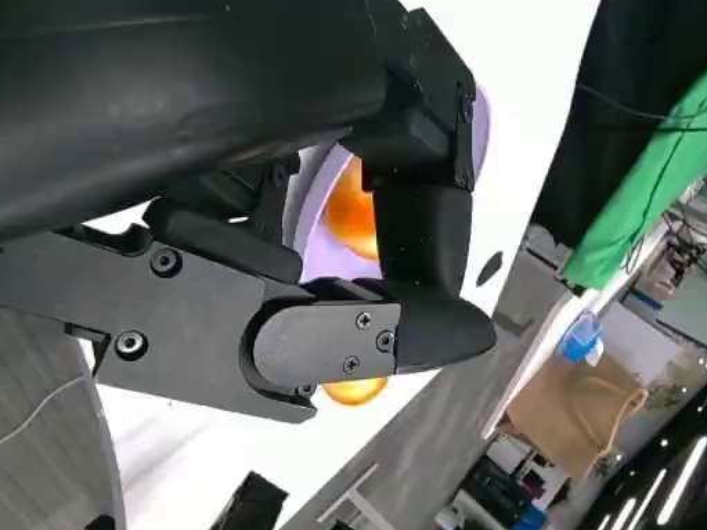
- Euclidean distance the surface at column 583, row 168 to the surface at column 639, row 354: 6.07 metres.
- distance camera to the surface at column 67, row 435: 1.50 metres.
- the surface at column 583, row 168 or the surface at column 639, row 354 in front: The surface at column 583, row 168.
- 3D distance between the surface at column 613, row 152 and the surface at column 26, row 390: 1.34 metres.
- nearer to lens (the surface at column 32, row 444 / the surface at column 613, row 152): The surface at column 613, row 152.
